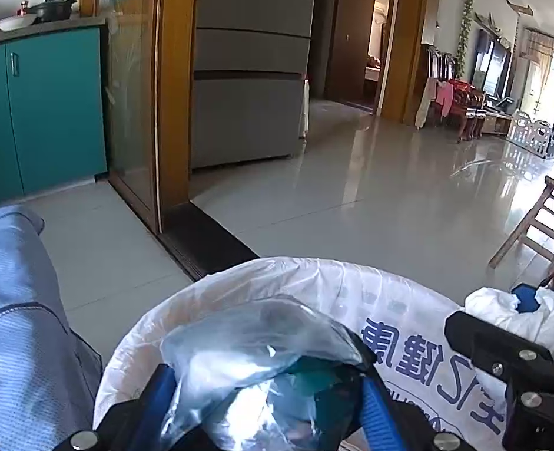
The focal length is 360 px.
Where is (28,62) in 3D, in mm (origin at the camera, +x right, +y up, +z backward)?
(-990, 718, -1117)

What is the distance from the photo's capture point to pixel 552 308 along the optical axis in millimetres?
123

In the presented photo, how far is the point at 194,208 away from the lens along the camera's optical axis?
1.407 meters

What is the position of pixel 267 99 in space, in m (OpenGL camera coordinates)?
(-0.045, 0.660, -1.809)

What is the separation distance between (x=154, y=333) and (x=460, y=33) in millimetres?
5169

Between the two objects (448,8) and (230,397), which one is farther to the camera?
(448,8)

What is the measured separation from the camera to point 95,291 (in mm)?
934

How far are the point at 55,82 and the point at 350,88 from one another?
13.650 ft

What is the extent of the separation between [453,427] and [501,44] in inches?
231.86

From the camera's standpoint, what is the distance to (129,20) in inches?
42.57

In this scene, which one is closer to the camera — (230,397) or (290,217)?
(230,397)

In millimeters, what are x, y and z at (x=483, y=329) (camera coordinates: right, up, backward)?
(83, -38, -123)

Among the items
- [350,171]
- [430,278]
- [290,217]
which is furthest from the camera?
[350,171]

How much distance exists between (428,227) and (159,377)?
5.440ft

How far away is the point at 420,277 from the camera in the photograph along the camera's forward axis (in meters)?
1.210

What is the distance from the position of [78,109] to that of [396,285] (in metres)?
1.549

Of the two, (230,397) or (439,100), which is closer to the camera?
(230,397)

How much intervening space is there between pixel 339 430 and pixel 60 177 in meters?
1.700

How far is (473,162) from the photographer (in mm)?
2869

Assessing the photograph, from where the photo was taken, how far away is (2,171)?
122.1 cm

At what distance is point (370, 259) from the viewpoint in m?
1.272

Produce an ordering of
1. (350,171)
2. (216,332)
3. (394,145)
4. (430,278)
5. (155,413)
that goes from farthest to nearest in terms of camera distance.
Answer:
(394,145), (350,171), (430,278), (216,332), (155,413)

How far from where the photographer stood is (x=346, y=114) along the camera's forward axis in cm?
370.5
